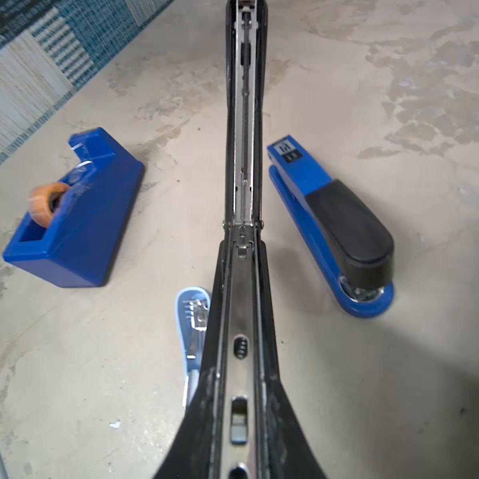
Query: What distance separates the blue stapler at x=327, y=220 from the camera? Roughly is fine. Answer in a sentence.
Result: The range from the camera to the blue stapler at x=327, y=220 is 16 centimeters.
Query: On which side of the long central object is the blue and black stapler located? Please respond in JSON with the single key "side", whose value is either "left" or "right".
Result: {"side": "right"}
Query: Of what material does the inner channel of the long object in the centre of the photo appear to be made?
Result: Metal
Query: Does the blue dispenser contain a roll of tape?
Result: Yes, it does.
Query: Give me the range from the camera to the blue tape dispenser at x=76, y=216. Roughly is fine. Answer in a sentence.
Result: By my estimate, the blue tape dispenser at x=76, y=216 is 24 centimeters from the camera.
